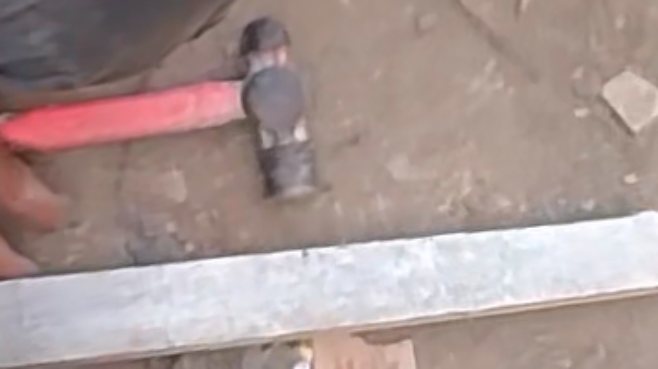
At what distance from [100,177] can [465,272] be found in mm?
198

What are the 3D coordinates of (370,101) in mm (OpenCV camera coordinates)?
(22, -45, 632)

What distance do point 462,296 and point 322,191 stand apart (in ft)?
0.305

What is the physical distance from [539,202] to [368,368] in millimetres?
129

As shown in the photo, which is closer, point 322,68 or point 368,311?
point 368,311

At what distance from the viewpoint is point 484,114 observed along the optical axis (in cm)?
63.1

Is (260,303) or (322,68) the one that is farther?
(322,68)

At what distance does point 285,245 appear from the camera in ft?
2.008

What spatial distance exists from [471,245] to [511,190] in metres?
0.052

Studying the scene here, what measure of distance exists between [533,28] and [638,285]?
153 mm

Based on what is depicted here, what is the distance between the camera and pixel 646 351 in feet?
1.977

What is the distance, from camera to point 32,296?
556mm

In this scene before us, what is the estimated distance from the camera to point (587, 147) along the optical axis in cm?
63.4

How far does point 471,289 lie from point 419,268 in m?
0.028

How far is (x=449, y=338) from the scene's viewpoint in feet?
1.967

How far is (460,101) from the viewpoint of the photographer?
2.071 ft

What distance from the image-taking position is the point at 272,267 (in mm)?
575

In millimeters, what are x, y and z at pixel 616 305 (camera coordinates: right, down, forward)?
(149, 63, 608)

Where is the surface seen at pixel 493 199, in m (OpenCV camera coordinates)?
(0.088, 0.008, 0.623)

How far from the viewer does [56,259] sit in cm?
59.6
